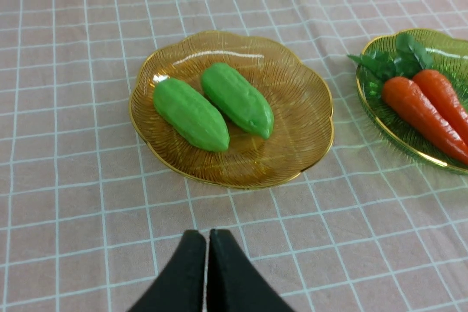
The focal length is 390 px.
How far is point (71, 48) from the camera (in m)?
0.56
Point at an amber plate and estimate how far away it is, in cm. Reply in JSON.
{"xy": [260, 164], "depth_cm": 46.7}
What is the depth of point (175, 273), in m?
0.09
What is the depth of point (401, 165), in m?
0.48
